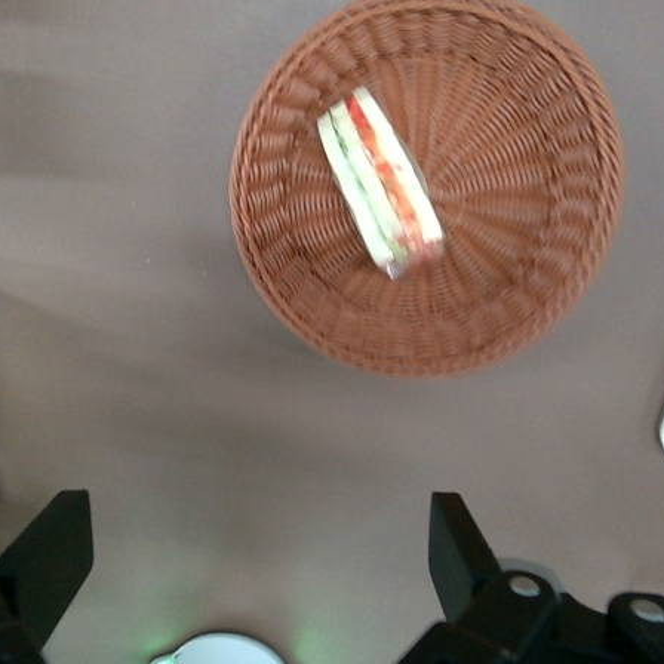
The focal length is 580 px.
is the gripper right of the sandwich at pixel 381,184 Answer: no
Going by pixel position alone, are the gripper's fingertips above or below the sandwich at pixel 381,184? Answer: Below.
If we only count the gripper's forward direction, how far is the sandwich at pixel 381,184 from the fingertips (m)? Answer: 0.250 meters.
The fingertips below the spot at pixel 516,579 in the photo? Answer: No.
